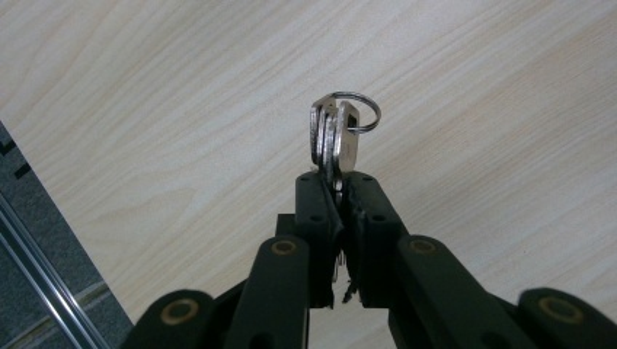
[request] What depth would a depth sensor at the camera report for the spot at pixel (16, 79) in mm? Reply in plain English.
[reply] The camera is 203 mm from the spot at pixel (16, 79).
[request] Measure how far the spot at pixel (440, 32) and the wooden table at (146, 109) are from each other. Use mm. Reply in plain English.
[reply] Just about 181 mm.
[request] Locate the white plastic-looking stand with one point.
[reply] I'd need a view that shows the white plastic-looking stand, and this one doesn't.
